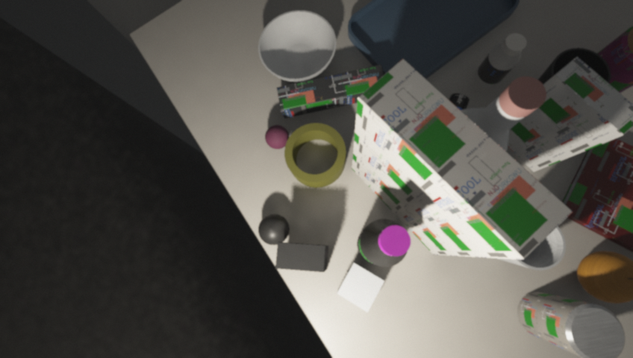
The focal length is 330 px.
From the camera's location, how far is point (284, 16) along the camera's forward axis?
61.2 cm

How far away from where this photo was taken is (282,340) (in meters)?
0.793

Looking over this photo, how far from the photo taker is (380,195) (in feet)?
1.775

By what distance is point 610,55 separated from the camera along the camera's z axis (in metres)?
0.503

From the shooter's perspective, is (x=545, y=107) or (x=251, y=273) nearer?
(x=545, y=107)

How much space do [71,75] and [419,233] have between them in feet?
2.364

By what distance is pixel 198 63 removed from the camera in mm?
651

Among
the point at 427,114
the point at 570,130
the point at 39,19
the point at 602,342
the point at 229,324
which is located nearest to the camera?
the point at 427,114

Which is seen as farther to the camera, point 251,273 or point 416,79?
point 251,273

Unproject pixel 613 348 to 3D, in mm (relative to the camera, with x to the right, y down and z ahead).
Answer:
(347, 198, 383)

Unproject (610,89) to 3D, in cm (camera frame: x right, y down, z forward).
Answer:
(34.5, -10.5, 38.5)

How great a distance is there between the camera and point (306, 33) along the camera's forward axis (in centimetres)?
63.3

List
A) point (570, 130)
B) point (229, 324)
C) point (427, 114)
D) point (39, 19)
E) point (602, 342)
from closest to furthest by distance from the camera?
point (427, 114) → point (602, 342) → point (570, 130) → point (229, 324) → point (39, 19)

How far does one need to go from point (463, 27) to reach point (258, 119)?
0.422 m

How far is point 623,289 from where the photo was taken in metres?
0.446

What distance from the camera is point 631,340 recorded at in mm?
489

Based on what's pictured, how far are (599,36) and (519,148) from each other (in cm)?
27.5

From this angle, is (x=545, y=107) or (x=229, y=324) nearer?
(x=545, y=107)

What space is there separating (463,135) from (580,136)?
9.87 inches

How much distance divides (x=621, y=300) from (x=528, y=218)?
0.334 m

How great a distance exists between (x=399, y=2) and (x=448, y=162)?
1.585 feet

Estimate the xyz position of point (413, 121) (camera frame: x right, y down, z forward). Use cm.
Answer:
(8.8, -5.2, 29.7)

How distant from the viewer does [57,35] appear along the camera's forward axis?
1.833 metres
